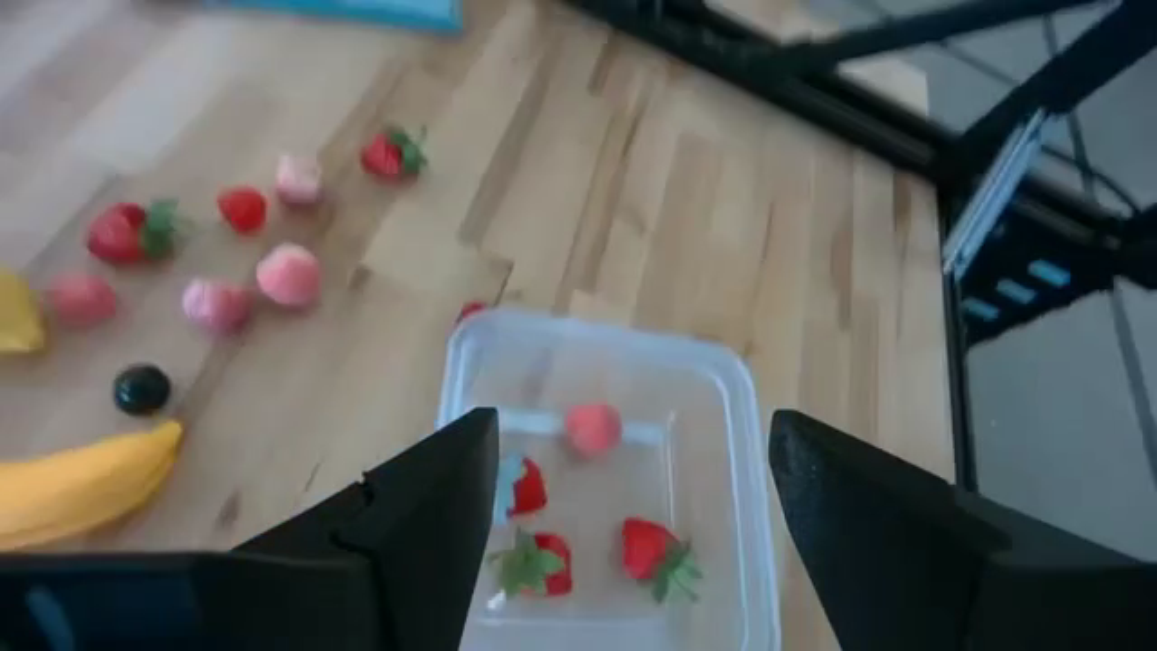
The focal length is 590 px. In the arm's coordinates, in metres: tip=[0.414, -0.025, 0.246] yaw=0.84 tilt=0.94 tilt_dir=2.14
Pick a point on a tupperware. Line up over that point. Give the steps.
Tupperware: at (725, 391)
Where the gripper would land: (452, 591)
Offset right in the image: about 0.135 m
Offset up in the image: about 0.103 m
Image right, in the arm's axes = (cos(yaw), sin(yaw)) = (cos(0.84), sin(0.84)) = (0.667, 0.745)
Image up, in the arm's axes = (-sin(yaw), cos(yaw)) = (-0.745, 0.667)
Move = offset right * image right + offset up * image up = 0.135 * (0.667, 0.745) + 0.103 * (-0.745, 0.667) = (0.013, 0.169) m
Target = tip + move = (0.414, -0.025) + (0.013, 0.169) = (0.427, 0.144) m
Distance to move = sqrt(0.013^2 + 0.169^2) = 0.169 m
Already lined up (within 0.02 m)? 0.169 >= 0.02, so no
